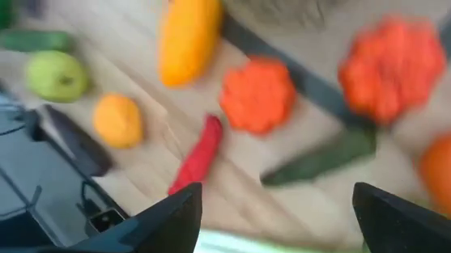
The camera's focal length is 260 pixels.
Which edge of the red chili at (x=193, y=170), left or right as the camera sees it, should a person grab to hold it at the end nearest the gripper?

Right.

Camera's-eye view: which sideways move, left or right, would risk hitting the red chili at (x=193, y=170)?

Left.

